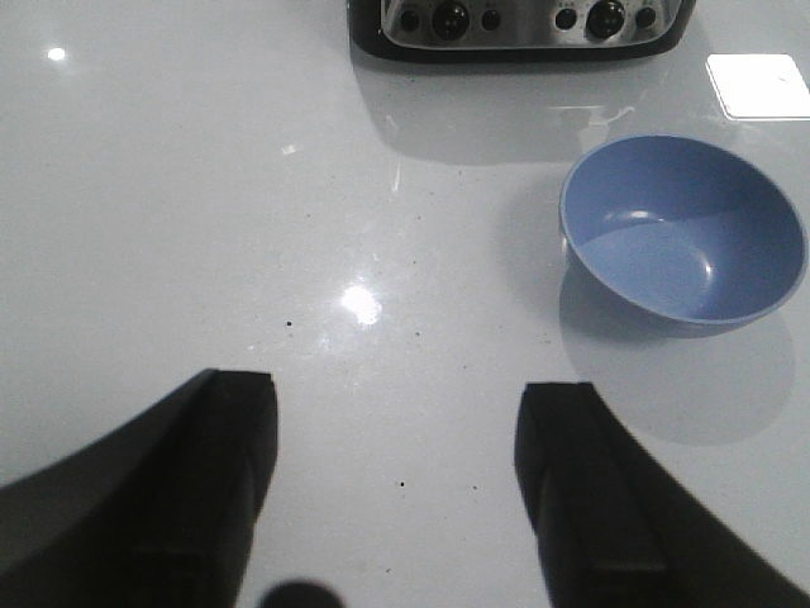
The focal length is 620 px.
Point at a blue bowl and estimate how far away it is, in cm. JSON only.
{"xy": [681, 233], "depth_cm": 41.0}
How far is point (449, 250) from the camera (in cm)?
40.9
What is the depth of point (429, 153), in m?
0.456
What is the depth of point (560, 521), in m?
0.084
